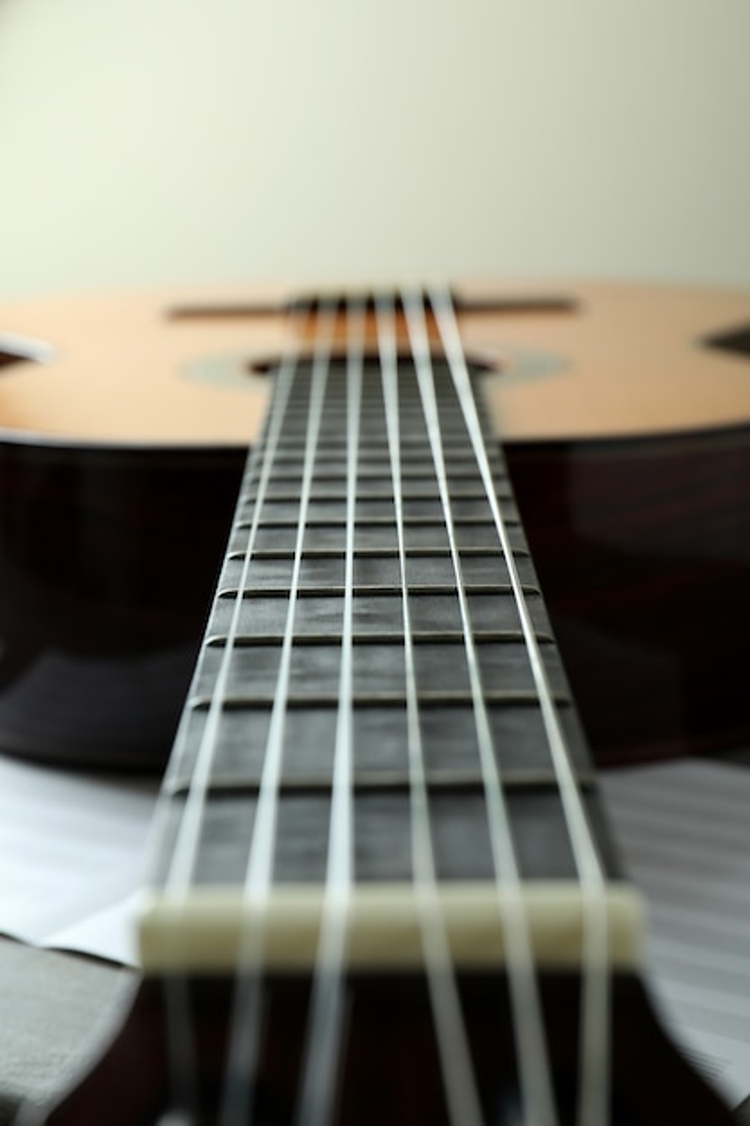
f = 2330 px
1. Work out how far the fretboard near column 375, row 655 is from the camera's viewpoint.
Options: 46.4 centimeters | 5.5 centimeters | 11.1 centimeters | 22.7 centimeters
46.4 centimeters
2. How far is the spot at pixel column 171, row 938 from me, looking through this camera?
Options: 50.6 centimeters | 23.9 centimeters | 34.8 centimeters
34.8 centimeters
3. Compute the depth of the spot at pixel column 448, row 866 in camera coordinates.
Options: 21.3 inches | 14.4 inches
14.4 inches
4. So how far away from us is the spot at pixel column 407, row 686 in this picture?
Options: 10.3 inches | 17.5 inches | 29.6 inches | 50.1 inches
17.5 inches
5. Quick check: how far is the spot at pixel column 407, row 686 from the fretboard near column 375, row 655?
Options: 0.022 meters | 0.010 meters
0.022 meters
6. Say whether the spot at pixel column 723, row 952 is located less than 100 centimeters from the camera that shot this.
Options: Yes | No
Yes
